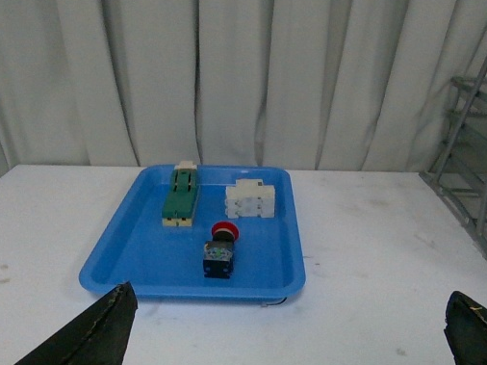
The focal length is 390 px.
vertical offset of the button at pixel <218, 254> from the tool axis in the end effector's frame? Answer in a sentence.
The gripper should go 8.5 in down.
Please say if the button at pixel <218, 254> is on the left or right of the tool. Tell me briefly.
Confirmed: left.
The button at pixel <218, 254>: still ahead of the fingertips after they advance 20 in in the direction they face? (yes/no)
No
